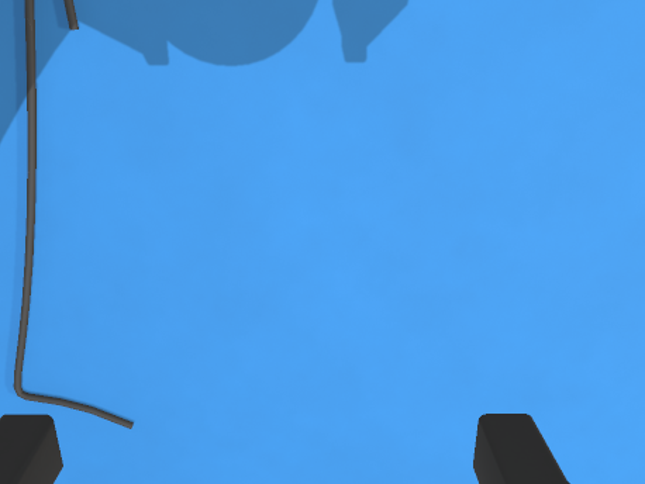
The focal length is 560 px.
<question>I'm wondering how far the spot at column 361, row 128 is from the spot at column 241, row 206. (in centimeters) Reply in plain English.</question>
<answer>distance from the spot at column 241, row 206 to the spot at column 361, row 128 is roughly 8.0 cm</answer>
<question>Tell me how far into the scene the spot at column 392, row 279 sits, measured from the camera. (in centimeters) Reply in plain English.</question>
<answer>The z-distance from the camera to the spot at column 392, row 279 is 33.9 cm.</answer>
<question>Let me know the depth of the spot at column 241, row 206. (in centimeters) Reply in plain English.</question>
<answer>The camera's distance to the spot at column 241, row 206 comes out to 32.1 cm.</answer>
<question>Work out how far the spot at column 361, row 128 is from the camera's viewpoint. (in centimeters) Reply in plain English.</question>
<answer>From the look of it, the spot at column 361, row 128 is 30.8 cm from the camera.</answer>
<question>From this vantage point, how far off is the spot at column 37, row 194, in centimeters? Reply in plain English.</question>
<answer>Looking through the camera, the spot at column 37, row 194 is about 31.6 cm away.</answer>
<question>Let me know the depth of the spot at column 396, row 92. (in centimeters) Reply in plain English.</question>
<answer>From the look of it, the spot at column 396, row 92 is 30.2 cm from the camera.</answer>
